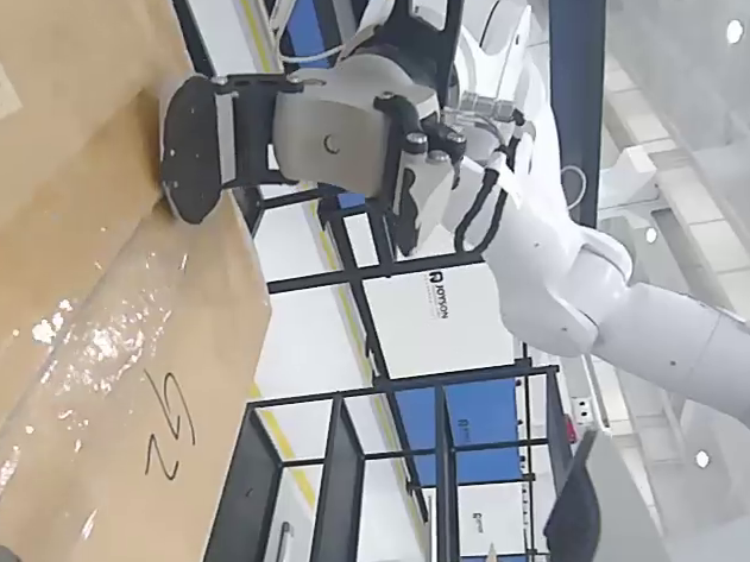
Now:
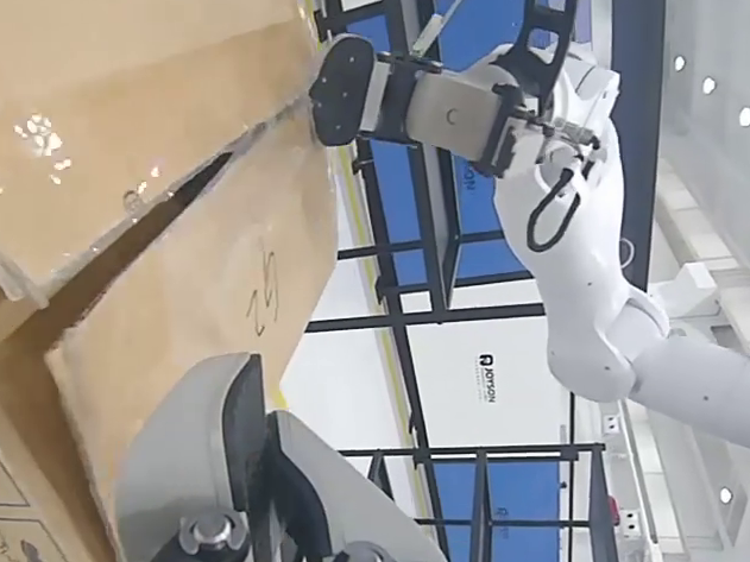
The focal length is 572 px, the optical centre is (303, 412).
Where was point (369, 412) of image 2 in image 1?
[323, 344]
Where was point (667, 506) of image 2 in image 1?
[617, 393]
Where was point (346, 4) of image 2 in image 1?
out of view
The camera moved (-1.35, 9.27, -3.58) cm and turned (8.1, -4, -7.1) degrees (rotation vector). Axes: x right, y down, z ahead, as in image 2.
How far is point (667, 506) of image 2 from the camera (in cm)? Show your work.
Same point in image 1: (617, 393)
Lens distortion: too large to triangulate
Depth ≈ 416.1 cm
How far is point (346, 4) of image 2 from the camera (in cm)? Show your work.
Same point in image 1: out of view, so can't triangulate
Depth ≈ 268.3 cm
